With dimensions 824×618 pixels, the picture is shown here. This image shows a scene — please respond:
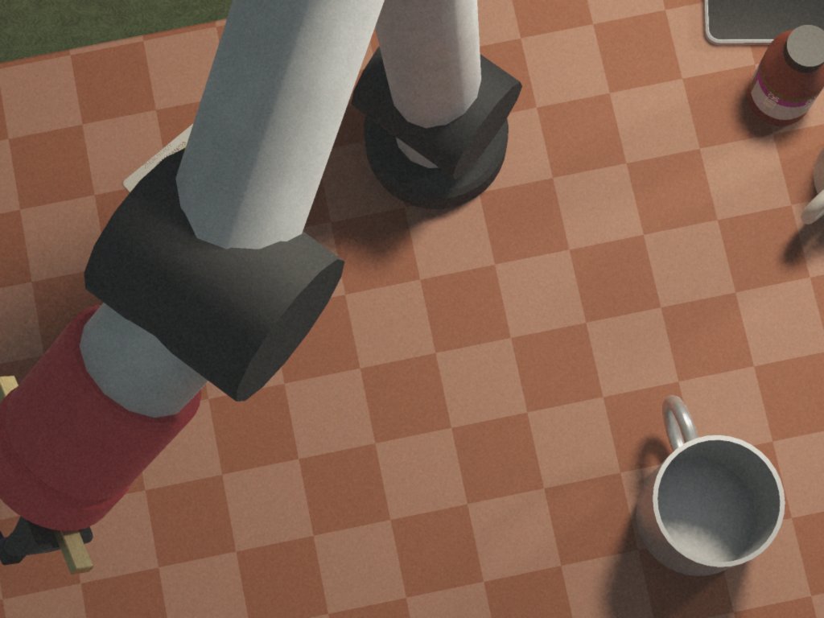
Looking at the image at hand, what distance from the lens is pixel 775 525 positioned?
44.90 inches

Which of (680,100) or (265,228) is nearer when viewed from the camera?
(265,228)

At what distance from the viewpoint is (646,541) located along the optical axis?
3.990 ft

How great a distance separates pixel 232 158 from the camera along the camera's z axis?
2.424 ft

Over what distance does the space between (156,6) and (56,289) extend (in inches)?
36.57

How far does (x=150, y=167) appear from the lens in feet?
4.233

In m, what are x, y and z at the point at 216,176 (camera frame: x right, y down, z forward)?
(-0.082, -0.056, 0.743)

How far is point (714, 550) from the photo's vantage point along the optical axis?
1225mm

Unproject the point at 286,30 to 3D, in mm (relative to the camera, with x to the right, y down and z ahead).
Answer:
(-51, -113, 717)

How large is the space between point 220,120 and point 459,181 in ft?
1.722

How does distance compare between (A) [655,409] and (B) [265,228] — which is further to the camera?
(A) [655,409]

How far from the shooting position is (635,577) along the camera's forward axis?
48.25 inches

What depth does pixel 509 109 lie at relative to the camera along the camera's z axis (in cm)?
120.6

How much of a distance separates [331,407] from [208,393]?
8.9 cm

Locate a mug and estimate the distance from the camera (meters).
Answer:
(708, 500), 1.232 meters

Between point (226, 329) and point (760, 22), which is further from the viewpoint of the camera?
point (760, 22)

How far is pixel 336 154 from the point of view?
129.2cm

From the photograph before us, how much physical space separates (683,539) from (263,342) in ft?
1.840
